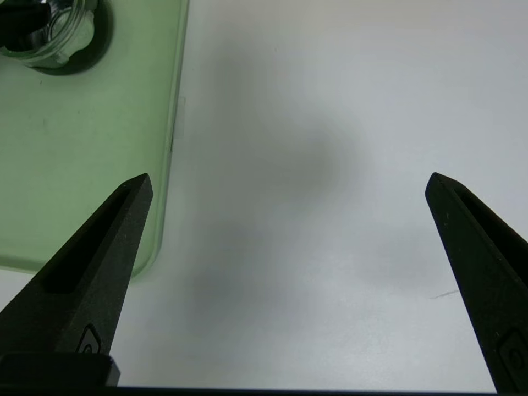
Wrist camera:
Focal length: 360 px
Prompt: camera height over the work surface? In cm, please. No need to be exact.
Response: 25 centimeters.

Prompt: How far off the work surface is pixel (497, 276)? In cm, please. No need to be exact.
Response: 17 centimeters.

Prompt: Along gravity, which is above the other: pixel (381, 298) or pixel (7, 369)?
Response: Pixel (7, 369).

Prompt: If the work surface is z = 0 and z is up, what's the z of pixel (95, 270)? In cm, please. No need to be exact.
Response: 18 centimeters.

